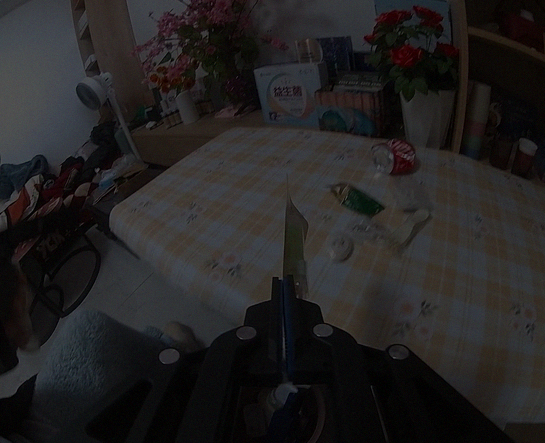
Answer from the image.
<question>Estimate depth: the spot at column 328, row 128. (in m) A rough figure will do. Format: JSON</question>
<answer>{"result_m": 0.72}</answer>
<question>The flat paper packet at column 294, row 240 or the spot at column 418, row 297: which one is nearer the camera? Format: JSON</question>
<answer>{"result": "flat paper packet at column 294, row 240"}</answer>
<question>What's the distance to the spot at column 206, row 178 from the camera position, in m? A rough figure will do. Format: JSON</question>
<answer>{"result_m": 0.60}</answer>
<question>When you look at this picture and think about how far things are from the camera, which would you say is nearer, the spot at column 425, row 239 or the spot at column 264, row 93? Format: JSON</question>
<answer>{"result": "spot at column 425, row 239"}</answer>
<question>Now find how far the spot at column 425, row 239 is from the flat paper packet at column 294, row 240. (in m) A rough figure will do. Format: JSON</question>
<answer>{"result_m": 0.29}</answer>
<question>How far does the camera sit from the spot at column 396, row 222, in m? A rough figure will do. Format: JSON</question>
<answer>{"result_m": 0.37}</answer>
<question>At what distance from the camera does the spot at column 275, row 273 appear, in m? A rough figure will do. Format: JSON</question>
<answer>{"result_m": 0.34}</answer>
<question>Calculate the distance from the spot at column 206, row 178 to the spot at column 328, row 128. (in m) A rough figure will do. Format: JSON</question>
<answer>{"result_m": 0.41}</answer>
